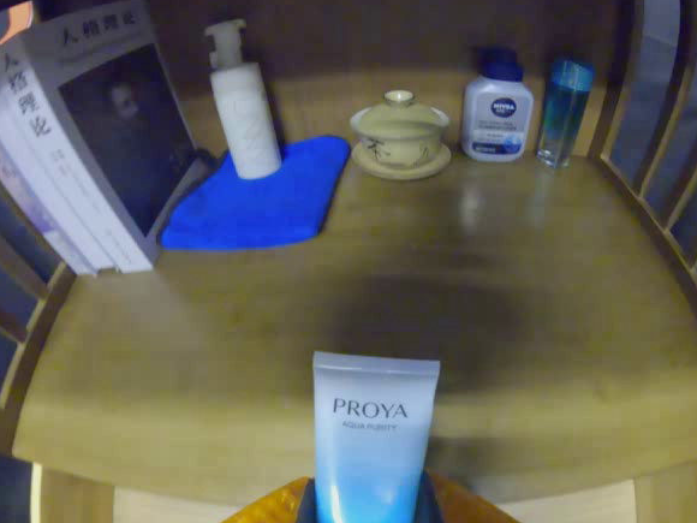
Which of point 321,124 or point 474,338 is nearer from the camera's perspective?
point 474,338

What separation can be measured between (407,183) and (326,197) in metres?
0.075

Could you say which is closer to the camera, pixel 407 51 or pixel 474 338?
pixel 474 338

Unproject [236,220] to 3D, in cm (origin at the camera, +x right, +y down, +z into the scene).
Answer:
(-8.8, -3.9, 29.6)

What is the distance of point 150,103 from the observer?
0.923ft

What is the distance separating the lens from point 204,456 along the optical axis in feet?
0.575

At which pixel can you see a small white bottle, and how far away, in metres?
(496, 112), 0.300 metres

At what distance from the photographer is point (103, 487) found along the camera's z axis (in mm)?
235

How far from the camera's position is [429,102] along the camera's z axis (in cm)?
33.0

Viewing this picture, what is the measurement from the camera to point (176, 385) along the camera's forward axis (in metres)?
0.211

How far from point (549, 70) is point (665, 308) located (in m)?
0.255

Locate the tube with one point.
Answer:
[369, 479]

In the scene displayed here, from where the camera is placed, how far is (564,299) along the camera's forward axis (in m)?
0.224

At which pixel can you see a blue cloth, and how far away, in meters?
(266, 202), 0.309 meters

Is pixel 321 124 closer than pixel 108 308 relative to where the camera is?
No

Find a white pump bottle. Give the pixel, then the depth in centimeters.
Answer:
[244, 106], 30.2 centimeters

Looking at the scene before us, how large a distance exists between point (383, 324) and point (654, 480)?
0.264m

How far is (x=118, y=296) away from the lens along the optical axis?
27.8 cm

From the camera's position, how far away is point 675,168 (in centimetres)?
21.4

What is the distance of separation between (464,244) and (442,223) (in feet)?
0.099

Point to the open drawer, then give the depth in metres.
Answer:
(170,521), 0.233 metres

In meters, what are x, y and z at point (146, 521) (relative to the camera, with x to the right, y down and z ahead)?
(-0.190, 0.249, 0.230)

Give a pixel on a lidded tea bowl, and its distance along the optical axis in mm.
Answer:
(400, 136), 289 mm
